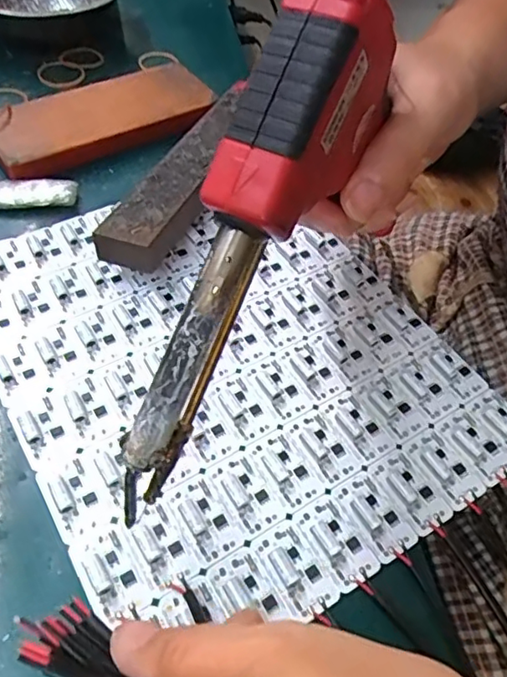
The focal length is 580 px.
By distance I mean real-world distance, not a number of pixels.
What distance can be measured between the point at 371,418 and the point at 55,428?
140 mm

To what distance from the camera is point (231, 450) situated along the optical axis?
251 mm

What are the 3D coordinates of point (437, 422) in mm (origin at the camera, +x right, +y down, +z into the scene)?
(84, 39, 265)

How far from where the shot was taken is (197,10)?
511mm

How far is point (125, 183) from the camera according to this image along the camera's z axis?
0.358 metres

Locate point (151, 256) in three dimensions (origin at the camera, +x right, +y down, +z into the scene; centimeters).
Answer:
(-5.1, -4.1, 29.0)

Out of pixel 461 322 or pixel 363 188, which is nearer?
pixel 363 188

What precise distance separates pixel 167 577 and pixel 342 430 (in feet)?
0.316

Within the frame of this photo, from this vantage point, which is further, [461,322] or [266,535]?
[461,322]

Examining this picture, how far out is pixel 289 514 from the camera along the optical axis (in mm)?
236

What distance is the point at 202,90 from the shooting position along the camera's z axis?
1.326ft

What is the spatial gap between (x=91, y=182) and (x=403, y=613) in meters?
0.289

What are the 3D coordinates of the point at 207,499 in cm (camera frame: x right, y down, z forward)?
(-1.9, 6.6, 23.7)

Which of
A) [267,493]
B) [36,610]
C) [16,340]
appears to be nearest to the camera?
[36,610]

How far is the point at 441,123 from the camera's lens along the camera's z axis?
22.1 centimetres

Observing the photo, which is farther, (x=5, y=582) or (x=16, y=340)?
(x=16, y=340)

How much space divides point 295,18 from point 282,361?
0.153m

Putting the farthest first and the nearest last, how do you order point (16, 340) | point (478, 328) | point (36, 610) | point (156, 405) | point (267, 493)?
point (478, 328) > point (16, 340) > point (267, 493) > point (36, 610) > point (156, 405)

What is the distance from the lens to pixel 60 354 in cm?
27.5

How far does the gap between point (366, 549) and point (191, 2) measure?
0.490m

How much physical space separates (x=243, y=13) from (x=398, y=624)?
24.74 inches

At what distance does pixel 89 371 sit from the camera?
0.270 meters

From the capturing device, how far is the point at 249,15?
2.105ft
